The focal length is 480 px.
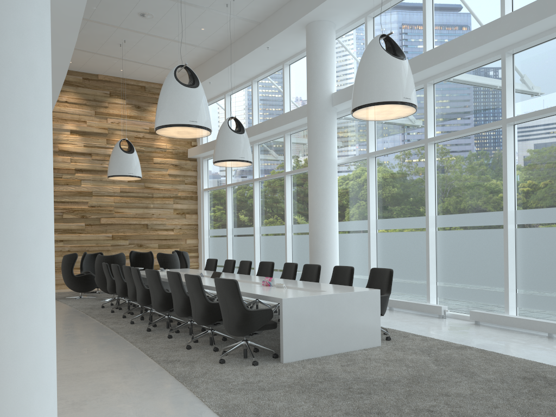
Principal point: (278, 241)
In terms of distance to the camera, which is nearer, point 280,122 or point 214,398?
point 214,398

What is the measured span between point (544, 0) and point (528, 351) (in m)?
4.61

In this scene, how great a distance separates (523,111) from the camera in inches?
288

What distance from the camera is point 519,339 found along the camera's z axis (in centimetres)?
651

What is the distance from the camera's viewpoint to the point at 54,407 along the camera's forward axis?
9.73ft

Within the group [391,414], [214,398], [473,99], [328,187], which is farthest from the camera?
[328,187]

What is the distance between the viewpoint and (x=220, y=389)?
4.49 m

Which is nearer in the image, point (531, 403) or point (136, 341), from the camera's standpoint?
point (531, 403)

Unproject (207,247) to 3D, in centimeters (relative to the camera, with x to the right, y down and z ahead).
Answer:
(-245, 21, 1666)

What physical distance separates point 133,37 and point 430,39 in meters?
7.66

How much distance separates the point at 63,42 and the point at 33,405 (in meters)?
2.98

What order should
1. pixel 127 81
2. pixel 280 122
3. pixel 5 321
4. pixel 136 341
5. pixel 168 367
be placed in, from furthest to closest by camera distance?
pixel 127 81 > pixel 280 122 > pixel 136 341 > pixel 168 367 > pixel 5 321

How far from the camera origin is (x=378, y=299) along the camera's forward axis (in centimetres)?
617

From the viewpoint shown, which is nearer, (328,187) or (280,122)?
(328,187)

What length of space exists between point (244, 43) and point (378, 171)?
5.24 metres

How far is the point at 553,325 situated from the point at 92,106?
1391cm

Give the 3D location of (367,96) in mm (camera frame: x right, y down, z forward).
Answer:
(1145, -1858, 6173)

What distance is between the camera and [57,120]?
14573 millimetres

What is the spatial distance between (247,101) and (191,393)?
11.7 m

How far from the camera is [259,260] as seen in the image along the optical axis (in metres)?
14.2

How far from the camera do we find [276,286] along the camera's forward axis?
21.9 feet

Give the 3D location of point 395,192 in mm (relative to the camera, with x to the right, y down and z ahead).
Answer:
(2369, -995, 9705)

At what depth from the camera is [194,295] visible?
20.2 ft
